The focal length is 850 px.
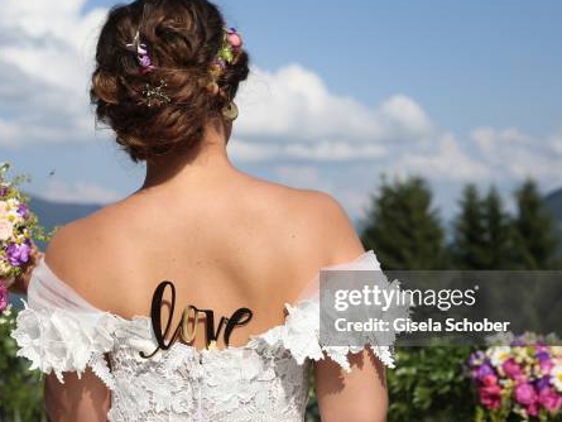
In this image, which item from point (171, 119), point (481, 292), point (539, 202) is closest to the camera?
point (171, 119)

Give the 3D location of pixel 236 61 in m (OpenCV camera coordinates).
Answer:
(-0.11, -0.37, 2.14)

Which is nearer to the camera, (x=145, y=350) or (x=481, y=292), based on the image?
(x=145, y=350)

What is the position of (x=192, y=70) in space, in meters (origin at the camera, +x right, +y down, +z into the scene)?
(-0.21, -0.34, 2.04)

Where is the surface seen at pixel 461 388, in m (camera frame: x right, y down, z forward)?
(0.80, 0.79, 3.79)

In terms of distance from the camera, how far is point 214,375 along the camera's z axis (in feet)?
6.89

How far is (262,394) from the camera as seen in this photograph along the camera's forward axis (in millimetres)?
2129

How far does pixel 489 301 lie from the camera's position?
3369mm

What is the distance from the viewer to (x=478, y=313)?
338cm

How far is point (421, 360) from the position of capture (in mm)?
3941

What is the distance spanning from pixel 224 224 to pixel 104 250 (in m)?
0.30

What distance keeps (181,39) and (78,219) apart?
523mm

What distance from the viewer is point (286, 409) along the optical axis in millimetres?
2171

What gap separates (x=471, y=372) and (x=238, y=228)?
6.58 ft

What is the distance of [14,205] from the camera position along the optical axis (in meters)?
2.68

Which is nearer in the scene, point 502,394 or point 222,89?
point 222,89

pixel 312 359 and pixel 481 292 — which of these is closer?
pixel 312 359

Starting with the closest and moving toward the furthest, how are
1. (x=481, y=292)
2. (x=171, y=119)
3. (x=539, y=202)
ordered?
(x=171, y=119)
(x=481, y=292)
(x=539, y=202)

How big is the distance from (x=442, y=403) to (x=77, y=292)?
7.49 ft

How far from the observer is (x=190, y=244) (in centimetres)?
201

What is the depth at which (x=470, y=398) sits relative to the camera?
3772mm

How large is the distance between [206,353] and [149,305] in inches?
7.3

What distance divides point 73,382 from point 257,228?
0.69 metres
